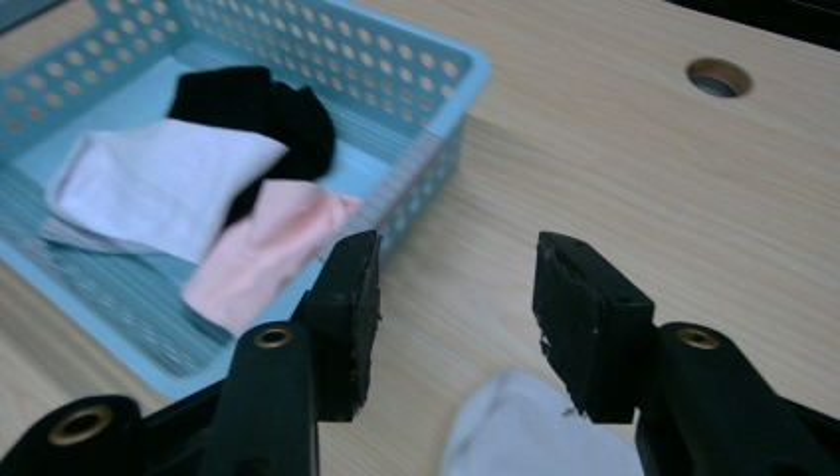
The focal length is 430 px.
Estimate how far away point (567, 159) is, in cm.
29.7
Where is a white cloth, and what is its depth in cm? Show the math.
Pixel: (149, 183)
Edges: (151, 247), (176, 121)
Span in pixels = √((176 - 151)² + (247 - 121)²) = 128 px
True span ≈ 8.0 cm
Depth = focal length · true span / span in pixels = 430 · 8.0 / 128 = 26.9 cm
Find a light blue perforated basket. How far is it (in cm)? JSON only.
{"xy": [395, 76], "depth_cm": 26.7}
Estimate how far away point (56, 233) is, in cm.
25.7
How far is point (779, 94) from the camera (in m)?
0.328
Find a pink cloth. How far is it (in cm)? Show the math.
Pixel: (264, 250)
Edges: (203, 317), (319, 184)
Span in pixels = √((319 - 203)² + (317 - 184)²) = 176 px
True span ≈ 9.6 cm
Depth = focal length · true span / span in pixels = 430 · 9.6 / 176 = 23.5 cm
